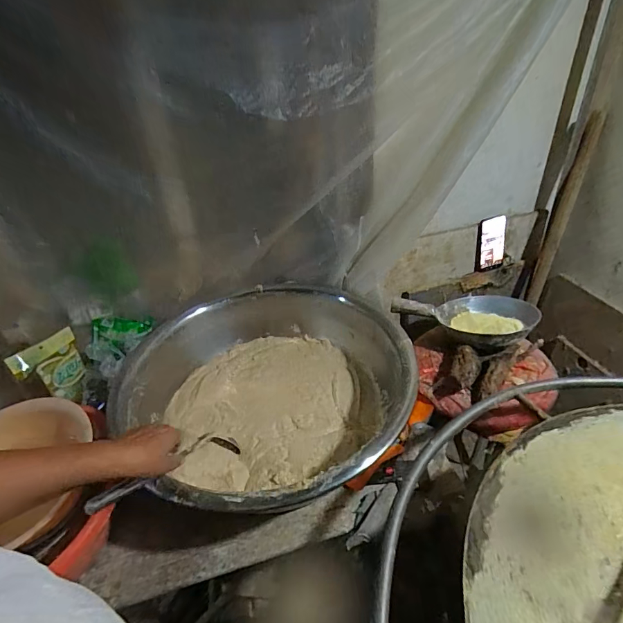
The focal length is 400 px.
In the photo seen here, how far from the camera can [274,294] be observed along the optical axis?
3.435ft

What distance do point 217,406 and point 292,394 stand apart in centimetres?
17.2

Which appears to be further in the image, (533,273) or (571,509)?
(533,273)

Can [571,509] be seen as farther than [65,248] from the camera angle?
No

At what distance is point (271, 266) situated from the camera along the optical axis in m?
1.027

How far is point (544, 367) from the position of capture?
89.4cm

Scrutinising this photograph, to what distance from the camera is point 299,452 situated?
0.794 m

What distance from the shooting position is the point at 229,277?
40.06 inches

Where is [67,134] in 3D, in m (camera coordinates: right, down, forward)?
(-0.484, -0.351, 0.785)

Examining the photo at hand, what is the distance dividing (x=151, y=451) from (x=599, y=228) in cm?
116.5

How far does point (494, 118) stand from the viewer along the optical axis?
33.49 inches

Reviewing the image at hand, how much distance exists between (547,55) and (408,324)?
0.715m

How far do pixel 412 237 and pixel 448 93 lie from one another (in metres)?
0.322

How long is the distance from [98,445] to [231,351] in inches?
21.80

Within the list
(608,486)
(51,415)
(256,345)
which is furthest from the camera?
(256,345)

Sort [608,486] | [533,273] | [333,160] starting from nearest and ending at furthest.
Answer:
[608,486] < [333,160] < [533,273]

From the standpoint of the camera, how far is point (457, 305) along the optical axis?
1051 mm

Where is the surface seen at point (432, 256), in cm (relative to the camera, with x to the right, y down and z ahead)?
(34.4, -15.7, 112.5)

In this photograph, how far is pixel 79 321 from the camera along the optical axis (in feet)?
3.339

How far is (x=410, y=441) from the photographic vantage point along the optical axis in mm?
827

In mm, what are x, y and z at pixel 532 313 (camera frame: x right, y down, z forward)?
(576, 5, 1029)

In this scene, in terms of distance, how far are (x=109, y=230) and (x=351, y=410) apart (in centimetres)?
69.5
